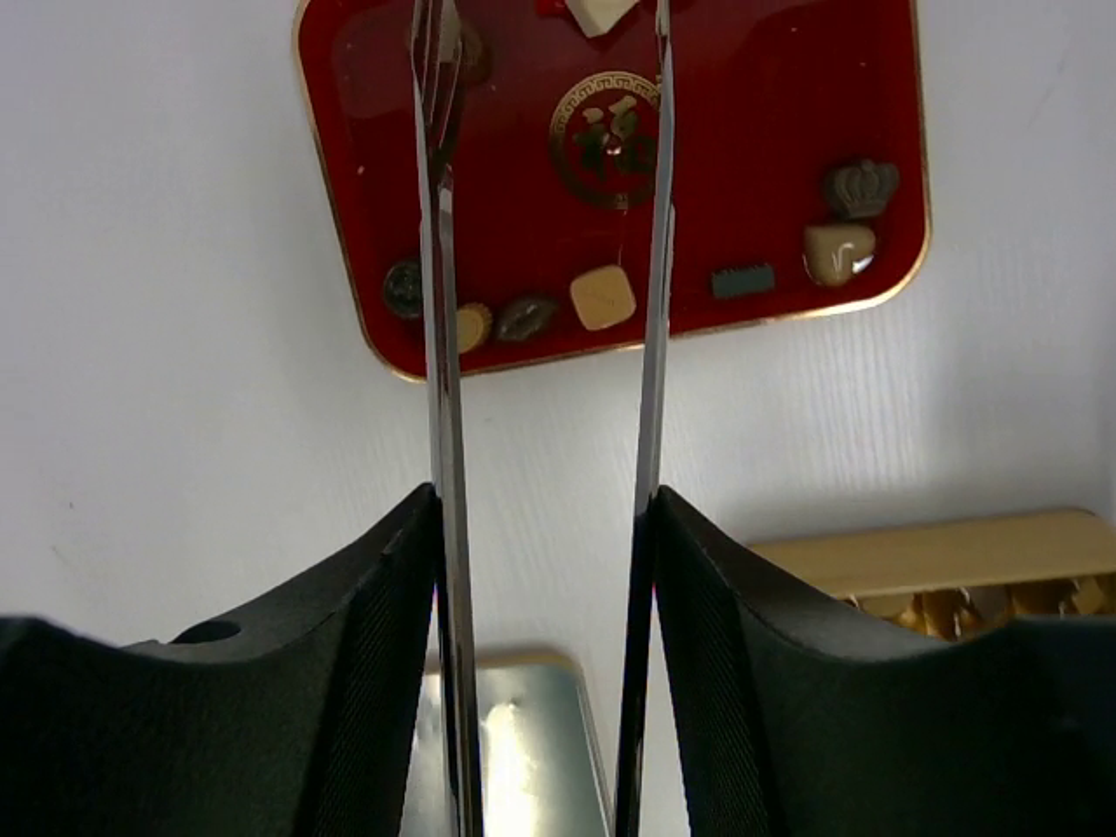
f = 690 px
**Question:** How far off is the red tray at (792, 88) from whoever took this picture in m? Leave out the unit.
**Answer:** 0.279

**Question:** Does a 0.045 meters opening suffice to grasp the cream heart at (839, 244) across its width?
**Answer:** yes

**Question:** Please work out how wide the tan square at (602, 295) is. Use m. Leave out the unit.
**Answer:** 0.024

